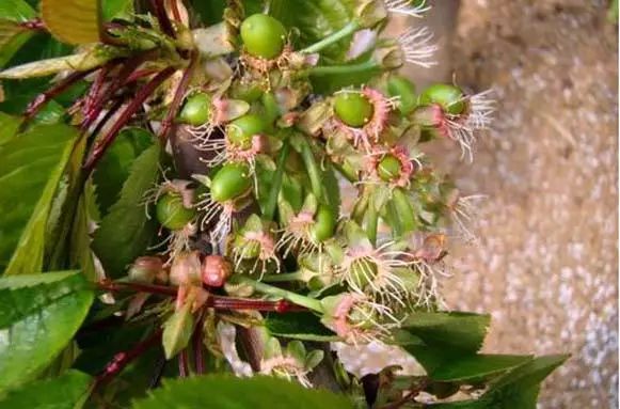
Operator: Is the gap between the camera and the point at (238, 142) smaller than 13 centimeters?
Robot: no
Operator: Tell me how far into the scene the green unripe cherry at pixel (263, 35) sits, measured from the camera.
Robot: 28.0 centimeters
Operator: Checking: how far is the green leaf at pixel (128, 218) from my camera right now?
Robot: 29.3 centimeters
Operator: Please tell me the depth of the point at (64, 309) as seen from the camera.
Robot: 26.7 centimeters
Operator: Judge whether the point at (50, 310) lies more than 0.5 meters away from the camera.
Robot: no
